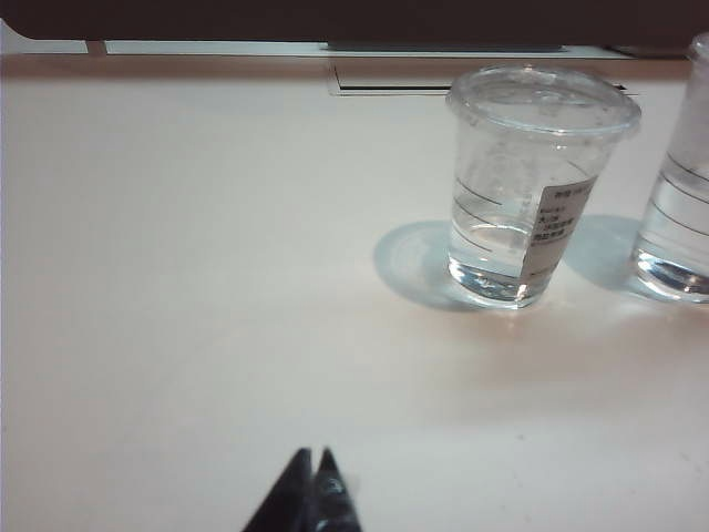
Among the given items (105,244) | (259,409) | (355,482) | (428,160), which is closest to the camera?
(355,482)

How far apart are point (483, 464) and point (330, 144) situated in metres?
0.348

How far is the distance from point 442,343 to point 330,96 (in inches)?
15.89

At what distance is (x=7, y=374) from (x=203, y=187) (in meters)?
0.206

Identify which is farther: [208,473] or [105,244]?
[105,244]

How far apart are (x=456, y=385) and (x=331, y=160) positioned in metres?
0.270

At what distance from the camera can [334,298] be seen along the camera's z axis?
0.315m

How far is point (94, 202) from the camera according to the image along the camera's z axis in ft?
1.284

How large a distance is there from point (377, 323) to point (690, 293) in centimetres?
19.8

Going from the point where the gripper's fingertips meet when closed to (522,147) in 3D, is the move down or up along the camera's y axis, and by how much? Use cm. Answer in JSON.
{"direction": "up", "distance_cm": 9.5}

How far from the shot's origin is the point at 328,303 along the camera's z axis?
0.312 meters

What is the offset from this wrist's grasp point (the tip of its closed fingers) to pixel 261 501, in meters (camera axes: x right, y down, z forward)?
(-0.033, 0.060, 0.117)

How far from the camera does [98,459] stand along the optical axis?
0.225 m

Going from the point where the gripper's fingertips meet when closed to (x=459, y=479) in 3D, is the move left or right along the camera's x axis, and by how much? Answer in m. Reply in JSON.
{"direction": "right", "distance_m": 0.051}

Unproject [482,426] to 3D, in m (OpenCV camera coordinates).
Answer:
(0.058, 0.078, 0.246)

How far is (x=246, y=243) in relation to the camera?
1.175 ft

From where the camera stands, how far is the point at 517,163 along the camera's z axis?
0.816 ft

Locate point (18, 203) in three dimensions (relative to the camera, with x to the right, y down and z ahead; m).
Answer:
(-0.265, -0.049, 0.387)

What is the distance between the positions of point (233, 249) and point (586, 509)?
10.14 inches

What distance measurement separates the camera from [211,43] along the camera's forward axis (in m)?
0.703

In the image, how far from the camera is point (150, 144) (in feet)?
1.563

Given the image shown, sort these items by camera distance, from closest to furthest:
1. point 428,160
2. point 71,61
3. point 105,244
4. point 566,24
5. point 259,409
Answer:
point 259,409 → point 105,244 → point 428,160 → point 71,61 → point 566,24

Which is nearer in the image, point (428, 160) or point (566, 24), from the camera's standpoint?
point (428, 160)

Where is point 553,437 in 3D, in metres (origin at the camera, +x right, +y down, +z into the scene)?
(0.091, 0.082, 0.243)

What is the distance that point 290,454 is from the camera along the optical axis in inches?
9.05

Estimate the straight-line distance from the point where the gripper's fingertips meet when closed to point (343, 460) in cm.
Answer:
14.3

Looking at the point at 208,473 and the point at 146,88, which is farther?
the point at 146,88
